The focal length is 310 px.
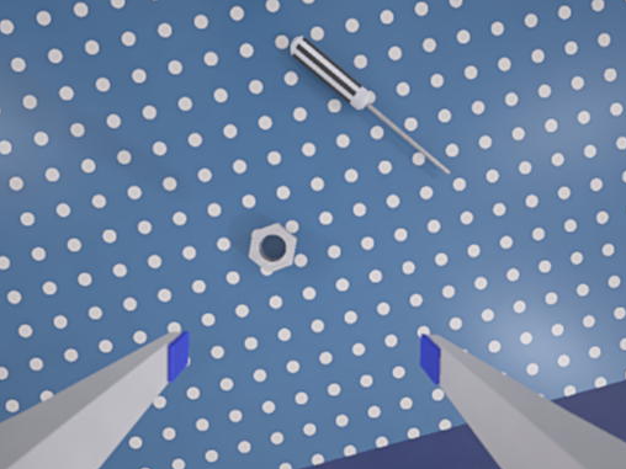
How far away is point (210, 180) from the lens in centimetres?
24.2

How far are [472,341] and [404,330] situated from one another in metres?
0.058

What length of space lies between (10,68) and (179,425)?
300 mm

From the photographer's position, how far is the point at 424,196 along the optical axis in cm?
24.9

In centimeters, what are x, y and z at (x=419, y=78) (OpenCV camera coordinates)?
(8.3, -12.1, 24.3)

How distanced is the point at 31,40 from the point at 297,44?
19.6 cm

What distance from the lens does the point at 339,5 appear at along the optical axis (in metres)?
0.237

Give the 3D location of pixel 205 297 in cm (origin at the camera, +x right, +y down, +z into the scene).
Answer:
(-8.5, 5.0, 24.7)

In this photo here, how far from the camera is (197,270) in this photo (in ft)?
0.806

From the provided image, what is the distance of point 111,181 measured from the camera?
0.784ft

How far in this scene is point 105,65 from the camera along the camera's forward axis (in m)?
0.234

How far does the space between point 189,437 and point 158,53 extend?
301mm

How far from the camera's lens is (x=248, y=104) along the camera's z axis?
0.239m

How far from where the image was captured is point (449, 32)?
0.242 meters
